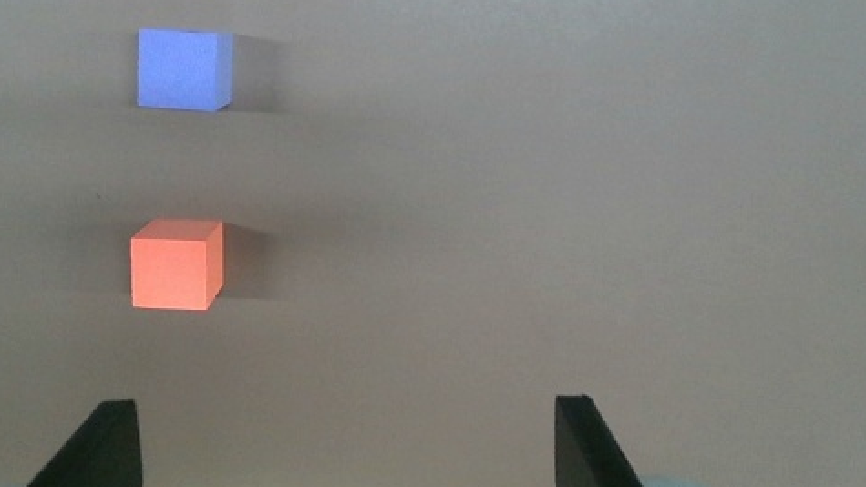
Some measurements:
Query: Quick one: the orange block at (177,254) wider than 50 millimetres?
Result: Yes
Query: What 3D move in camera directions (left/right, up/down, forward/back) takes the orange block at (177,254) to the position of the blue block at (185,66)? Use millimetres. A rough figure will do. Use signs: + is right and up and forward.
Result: (15, 149, -31)
